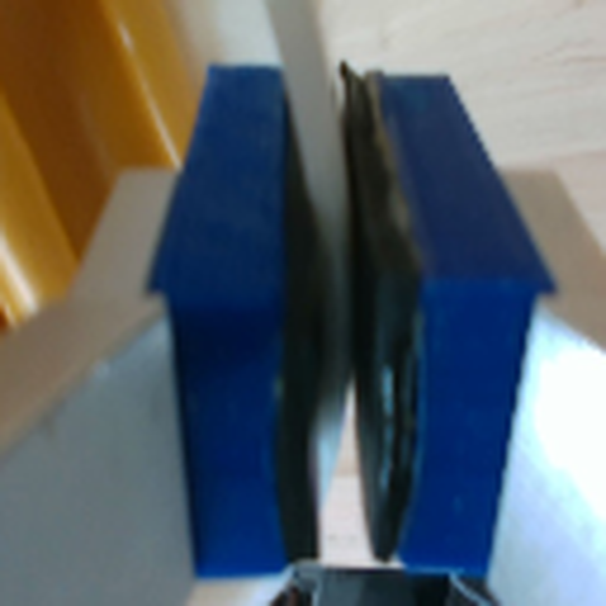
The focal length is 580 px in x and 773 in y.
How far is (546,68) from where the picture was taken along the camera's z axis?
1.078 feet

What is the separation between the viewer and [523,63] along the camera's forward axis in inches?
12.97

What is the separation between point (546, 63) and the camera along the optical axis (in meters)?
0.327

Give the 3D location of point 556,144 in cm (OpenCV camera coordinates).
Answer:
(15.0, -7.0, 35.0)

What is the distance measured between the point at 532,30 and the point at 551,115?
0.136 ft

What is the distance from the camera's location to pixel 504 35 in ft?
1.060

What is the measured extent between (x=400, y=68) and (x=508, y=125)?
7.0 centimetres

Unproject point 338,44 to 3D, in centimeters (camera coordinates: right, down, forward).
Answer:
(2.0, -11.1, 34.0)

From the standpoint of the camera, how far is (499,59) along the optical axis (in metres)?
0.330

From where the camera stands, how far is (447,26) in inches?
12.81

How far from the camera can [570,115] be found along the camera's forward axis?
1.116 ft

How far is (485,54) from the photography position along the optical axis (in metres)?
0.330

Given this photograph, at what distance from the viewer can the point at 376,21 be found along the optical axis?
330 mm

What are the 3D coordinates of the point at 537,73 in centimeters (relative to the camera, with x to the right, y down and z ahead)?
(13.1, -9.6, 33.1)
